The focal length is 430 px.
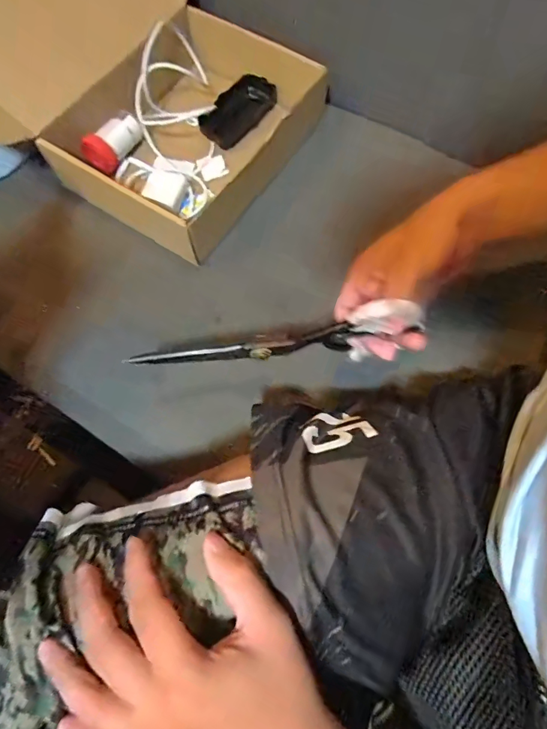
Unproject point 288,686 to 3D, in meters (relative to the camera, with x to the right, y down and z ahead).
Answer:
(0.008, 0.168, 0.226)

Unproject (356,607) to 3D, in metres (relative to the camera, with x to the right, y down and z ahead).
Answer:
(0.050, 0.147, 0.262)

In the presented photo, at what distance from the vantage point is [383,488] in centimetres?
28.7

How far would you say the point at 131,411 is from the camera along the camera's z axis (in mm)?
438

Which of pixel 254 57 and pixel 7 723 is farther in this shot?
pixel 254 57

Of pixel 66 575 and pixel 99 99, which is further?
pixel 99 99

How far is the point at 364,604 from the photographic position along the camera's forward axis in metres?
0.26

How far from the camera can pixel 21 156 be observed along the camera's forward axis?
0.55 m

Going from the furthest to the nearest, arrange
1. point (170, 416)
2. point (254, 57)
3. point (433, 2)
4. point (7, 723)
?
point (254, 57), point (433, 2), point (170, 416), point (7, 723)

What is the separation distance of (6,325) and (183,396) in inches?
7.92

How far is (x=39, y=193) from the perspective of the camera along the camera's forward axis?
526 millimetres

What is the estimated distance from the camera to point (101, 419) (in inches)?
17.45

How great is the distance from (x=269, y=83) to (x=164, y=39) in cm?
14.0

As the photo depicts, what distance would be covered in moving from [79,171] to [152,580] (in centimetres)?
41.8

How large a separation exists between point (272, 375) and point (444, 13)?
1.510ft

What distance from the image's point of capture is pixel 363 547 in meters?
0.27

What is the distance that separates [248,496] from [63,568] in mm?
122

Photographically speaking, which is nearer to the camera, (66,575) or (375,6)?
(66,575)

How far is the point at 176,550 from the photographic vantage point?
26.5cm

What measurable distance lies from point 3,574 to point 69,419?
0.16m

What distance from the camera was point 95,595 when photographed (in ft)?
0.82

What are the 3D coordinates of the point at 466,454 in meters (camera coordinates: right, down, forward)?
(0.138, 0.064, 0.309)

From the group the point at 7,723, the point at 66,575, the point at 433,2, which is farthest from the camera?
the point at 433,2
